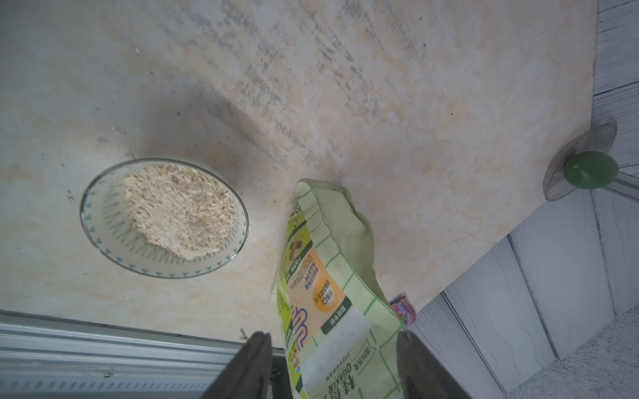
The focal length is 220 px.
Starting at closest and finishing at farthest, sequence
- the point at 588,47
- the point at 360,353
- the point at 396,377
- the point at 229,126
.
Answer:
the point at 396,377 → the point at 360,353 → the point at 229,126 → the point at 588,47

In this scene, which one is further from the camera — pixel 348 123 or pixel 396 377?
pixel 348 123

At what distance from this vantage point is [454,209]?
408mm

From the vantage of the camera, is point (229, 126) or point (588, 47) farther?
point (588, 47)

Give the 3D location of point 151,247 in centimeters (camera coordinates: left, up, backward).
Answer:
(17.2, -3.4, -21.9)

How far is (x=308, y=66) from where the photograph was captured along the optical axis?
0.706ft

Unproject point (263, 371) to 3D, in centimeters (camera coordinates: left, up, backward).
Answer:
(2.3, -5.6, -8.3)

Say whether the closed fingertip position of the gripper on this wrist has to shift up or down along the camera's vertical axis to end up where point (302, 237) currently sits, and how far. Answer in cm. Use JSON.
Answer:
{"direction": "up", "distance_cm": 2.5}

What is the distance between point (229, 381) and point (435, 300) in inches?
26.43

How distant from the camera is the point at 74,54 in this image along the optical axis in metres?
0.163

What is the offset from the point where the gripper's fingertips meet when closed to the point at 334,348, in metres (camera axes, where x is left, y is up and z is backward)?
(-0.006, -0.043, -0.068)

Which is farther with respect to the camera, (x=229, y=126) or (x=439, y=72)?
(x=439, y=72)

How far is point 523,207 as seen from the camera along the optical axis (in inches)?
19.12

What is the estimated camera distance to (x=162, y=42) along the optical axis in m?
0.175

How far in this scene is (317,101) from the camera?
0.771 feet

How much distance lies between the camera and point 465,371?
54.1 cm

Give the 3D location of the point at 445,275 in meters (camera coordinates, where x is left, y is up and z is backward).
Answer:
(-0.282, -0.142, -0.530)

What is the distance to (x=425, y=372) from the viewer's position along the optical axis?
2.68 inches

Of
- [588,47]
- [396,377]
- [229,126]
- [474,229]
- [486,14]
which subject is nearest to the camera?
[396,377]

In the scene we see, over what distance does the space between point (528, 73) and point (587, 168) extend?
0.791 ft

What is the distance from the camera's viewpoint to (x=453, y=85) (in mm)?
277

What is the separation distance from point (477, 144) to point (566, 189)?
29.7 centimetres

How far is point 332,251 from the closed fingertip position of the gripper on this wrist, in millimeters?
96

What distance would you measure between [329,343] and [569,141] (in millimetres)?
560

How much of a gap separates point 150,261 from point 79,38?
17.0cm

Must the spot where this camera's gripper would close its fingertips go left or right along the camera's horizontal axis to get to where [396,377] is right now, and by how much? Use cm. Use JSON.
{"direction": "right", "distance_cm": 3.8}

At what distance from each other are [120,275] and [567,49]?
25.12 inches
